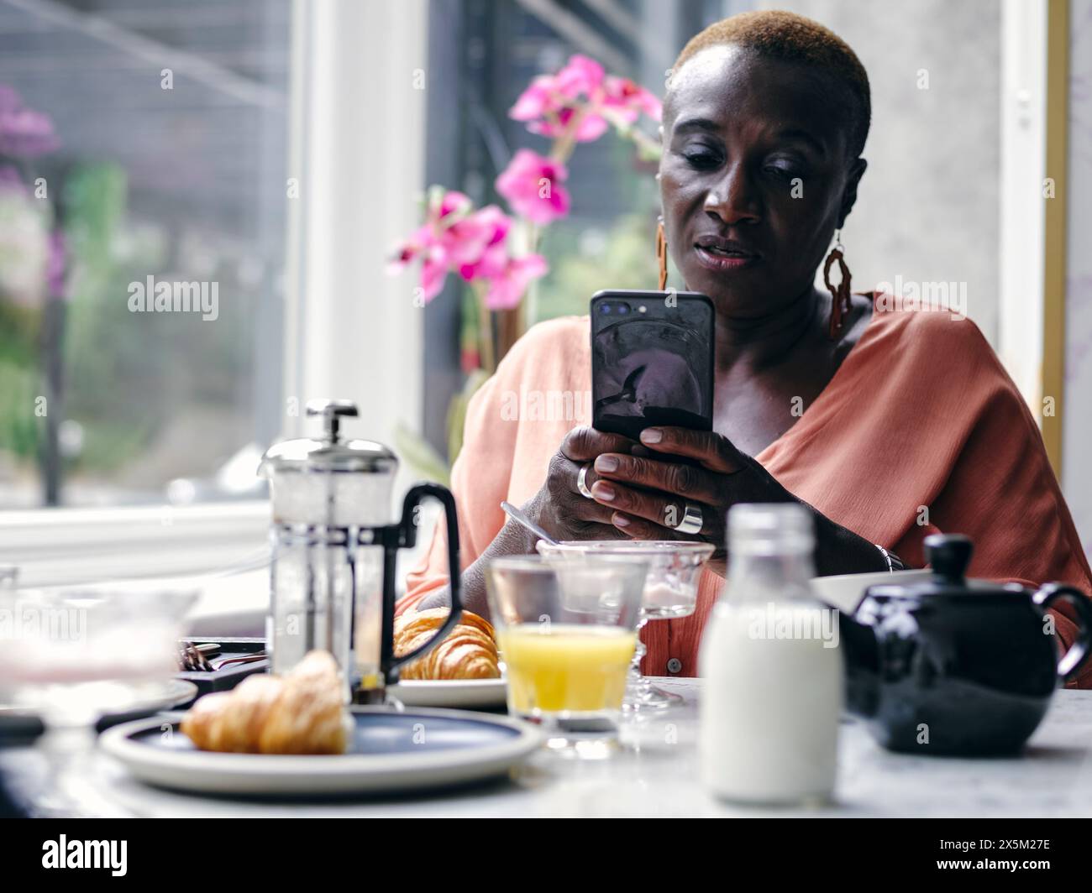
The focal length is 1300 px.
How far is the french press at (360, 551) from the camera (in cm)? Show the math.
Edges: (348, 401), (358, 702)
Actual span ≈ 21.0 cm
Span in pixels = √((358 − 348)² + (702 − 401)²) = 301 px
Depth = focal length × actual span ÷ span in pixels = 1300 × 21.0 ÷ 301 = 90.7 cm
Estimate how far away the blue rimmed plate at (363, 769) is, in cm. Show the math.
Edges: (101, 747), (539, 747)
Actual span ≈ 24.0 cm
Span in pixels = 539 − 101 = 438 px
Depth = focal length × actual span ÷ span in pixels = 1300 × 24.0 ÷ 438 = 71.2 cm
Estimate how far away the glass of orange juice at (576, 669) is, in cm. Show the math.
Edges: (574, 558), (575, 756)
Actual span ≈ 13.2 cm
Span in pixels = √((575 − 574)² + (756 − 558)²) = 198 px
Depth = focal length × actual span ÷ span in pixels = 1300 × 13.2 ÷ 198 = 86.7 cm
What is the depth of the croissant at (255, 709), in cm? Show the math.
Edges: (181, 724), (350, 723)
Actual span ≈ 9.7 cm
Span in pixels = √((350 − 181)² + (724 − 723)²) = 169 px
Depth = focal length × actual span ÷ span in pixels = 1300 × 9.7 ÷ 169 = 74.6 cm
